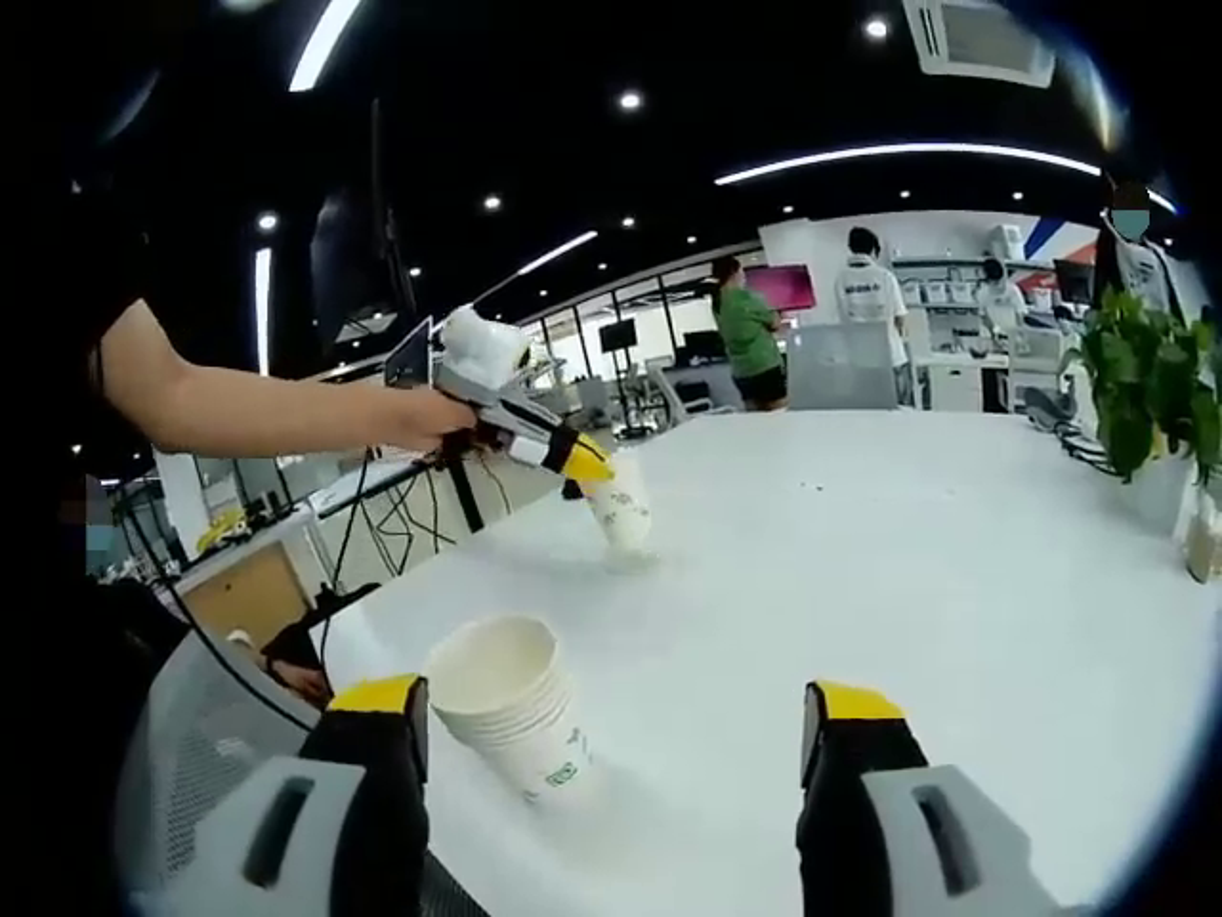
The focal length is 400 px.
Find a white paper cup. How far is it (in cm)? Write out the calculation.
Pixel: (617, 501)
Opposite edges: (592, 511), (648, 498)
Span in pixels = √((648 − 592)² + (511 − 498)²) = 57 px
Physical span ≈ 5.8 cm
Depth = focal length × physical span / span in pixels = 400 × 5.8 / 57 = 40.7 cm
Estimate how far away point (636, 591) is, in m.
0.408
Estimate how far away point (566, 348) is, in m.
5.756
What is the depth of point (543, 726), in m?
0.160
